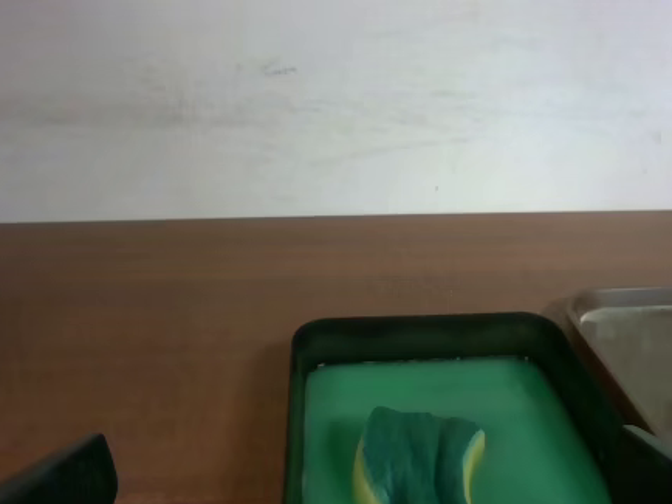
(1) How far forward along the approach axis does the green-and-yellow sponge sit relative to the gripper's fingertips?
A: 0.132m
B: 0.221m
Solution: A
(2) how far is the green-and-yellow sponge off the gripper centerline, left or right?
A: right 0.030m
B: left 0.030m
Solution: A
